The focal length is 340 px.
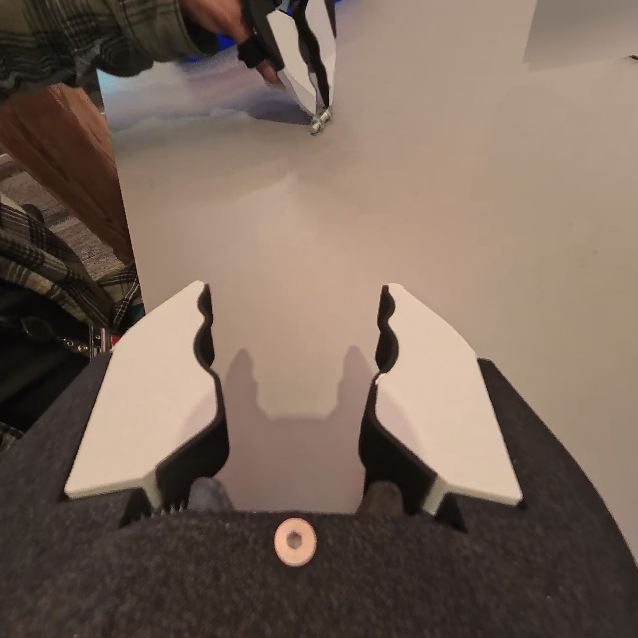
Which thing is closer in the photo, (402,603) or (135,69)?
(402,603)

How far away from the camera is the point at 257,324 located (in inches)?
10.33

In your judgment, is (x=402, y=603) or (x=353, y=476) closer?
(x=402, y=603)

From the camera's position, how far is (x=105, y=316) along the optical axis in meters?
0.389

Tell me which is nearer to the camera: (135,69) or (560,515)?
(560,515)

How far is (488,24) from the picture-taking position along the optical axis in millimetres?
400

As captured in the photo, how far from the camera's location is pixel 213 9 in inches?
11.91

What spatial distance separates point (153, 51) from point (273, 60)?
138 mm

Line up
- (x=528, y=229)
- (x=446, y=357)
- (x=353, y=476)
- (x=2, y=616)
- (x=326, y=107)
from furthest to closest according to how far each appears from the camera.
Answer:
(x=326, y=107) > (x=528, y=229) > (x=353, y=476) > (x=446, y=357) > (x=2, y=616)

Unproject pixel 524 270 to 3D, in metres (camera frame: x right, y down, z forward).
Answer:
(0.148, -0.036, 0.254)

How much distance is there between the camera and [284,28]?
296mm

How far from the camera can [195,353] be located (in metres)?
0.088

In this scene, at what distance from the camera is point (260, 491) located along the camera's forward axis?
0.687ft

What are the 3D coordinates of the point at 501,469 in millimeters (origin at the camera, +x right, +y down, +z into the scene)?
(34, 28, 67)

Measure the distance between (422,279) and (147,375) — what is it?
222mm

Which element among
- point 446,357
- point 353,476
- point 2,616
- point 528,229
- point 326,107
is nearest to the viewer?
point 2,616

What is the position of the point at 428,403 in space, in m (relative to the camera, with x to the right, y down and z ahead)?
(0.025, 0.019, 0.079)

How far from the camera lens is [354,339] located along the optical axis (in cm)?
24.7

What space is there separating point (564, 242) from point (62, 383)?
43.5 centimetres

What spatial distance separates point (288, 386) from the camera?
237mm

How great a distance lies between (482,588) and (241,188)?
1.143 ft

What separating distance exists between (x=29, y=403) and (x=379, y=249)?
32.0cm

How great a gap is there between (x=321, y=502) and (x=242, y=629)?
17.7 cm
